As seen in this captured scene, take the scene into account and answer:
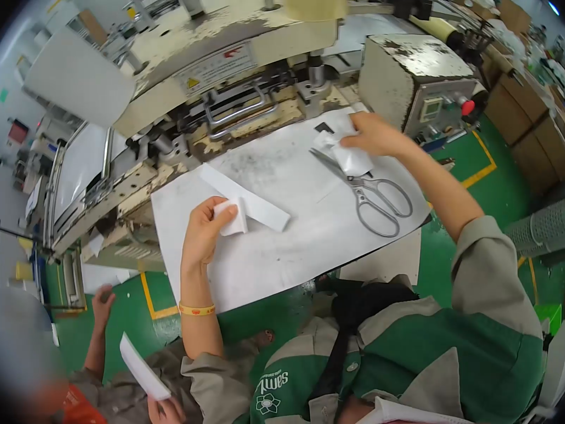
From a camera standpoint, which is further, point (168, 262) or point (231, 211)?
point (168, 262)

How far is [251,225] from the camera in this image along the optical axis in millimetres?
379

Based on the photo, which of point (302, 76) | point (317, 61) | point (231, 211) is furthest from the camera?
point (302, 76)

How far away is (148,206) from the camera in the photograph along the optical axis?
49.3 cm

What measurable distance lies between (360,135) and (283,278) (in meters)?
0.262

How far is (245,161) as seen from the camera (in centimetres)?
42.2

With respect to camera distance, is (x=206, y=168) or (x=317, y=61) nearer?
(x=206, y=168)

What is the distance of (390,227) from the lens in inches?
13.48

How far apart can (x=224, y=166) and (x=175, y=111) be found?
0.504 feet

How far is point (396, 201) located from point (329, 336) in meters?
0.255

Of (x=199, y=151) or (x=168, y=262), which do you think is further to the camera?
(x=199, y=151)

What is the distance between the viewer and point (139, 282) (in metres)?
1.436

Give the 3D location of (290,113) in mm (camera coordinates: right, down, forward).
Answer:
(16, -215, 443)

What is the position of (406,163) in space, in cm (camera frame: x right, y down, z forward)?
(17.9, -7.1, 27.2)

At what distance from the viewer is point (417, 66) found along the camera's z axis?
0.791ft

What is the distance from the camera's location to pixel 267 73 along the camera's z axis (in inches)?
14.26

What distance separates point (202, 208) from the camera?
0.319 meters

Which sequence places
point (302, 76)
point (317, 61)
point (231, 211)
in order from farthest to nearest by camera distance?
1. point (302, 76)
2. point (317, 61)
3. point (231, 211)

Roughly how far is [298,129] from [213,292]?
1.188 ft

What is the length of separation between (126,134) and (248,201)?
0.273 m

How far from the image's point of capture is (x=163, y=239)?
0.404m

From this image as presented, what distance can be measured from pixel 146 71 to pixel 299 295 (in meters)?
1.274

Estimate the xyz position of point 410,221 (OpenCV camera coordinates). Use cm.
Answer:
(22.8, 1.7, 34.0)
